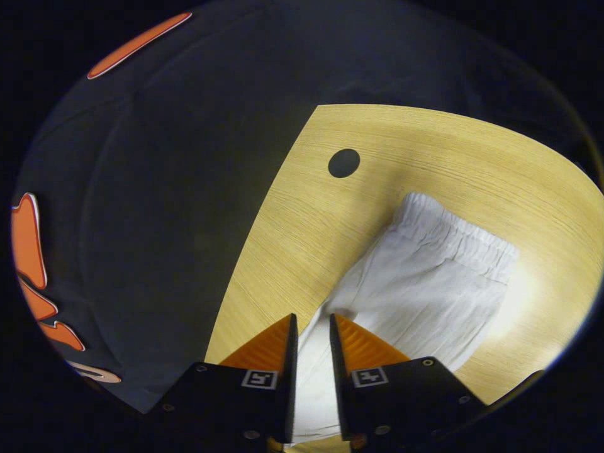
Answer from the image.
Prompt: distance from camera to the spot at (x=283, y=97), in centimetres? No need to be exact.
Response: About 29cm.

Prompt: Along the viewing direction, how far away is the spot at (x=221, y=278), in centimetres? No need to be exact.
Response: 38cm from the camera.

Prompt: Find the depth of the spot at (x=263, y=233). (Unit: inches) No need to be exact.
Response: 15in, roughly.

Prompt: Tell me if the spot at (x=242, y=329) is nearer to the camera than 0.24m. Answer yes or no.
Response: no

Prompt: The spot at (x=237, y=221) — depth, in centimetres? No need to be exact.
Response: 36cm from the camera.

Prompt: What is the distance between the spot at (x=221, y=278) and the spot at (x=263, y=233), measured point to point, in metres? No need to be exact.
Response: About 0.14m.

